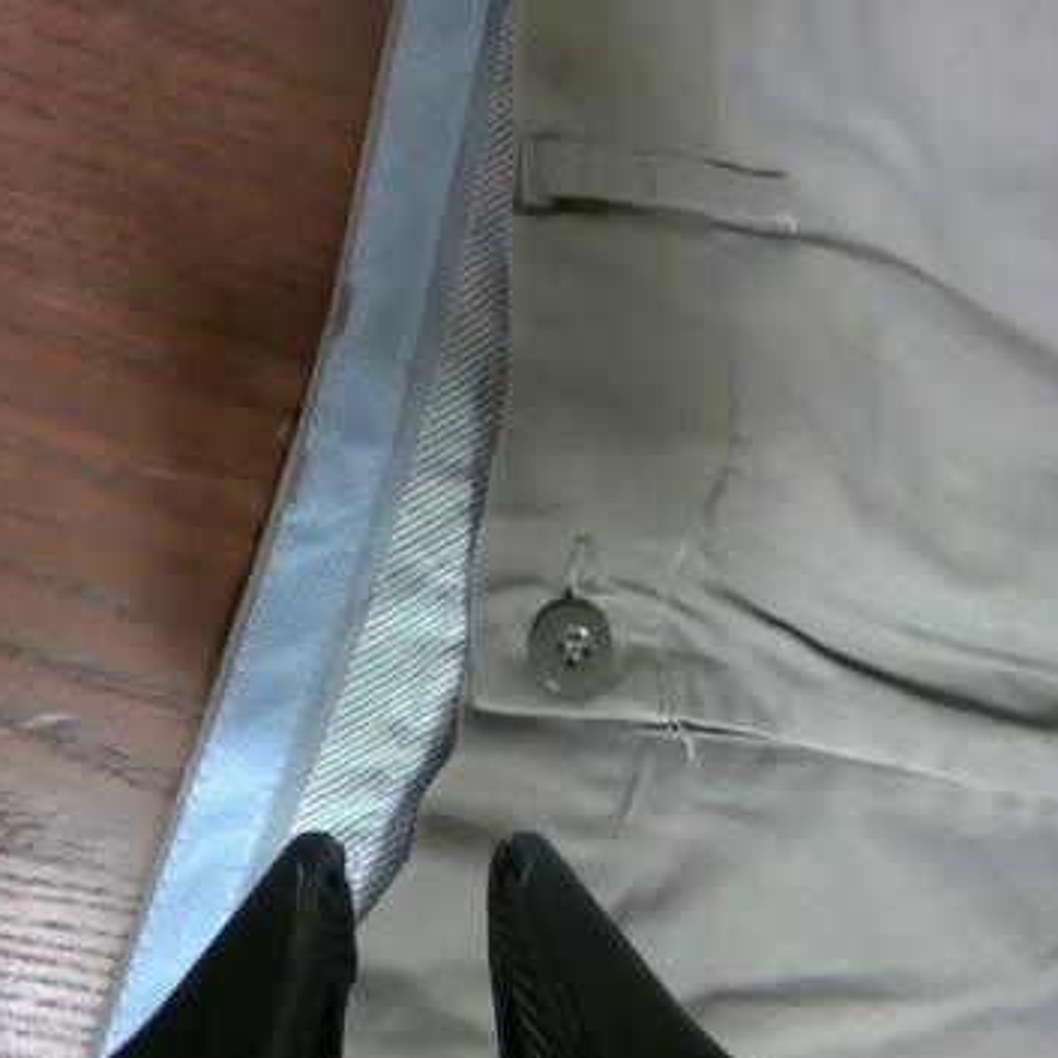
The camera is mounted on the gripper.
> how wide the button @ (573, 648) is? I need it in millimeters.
16mm wide.
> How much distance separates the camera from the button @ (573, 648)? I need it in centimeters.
It's 17.9cm away.
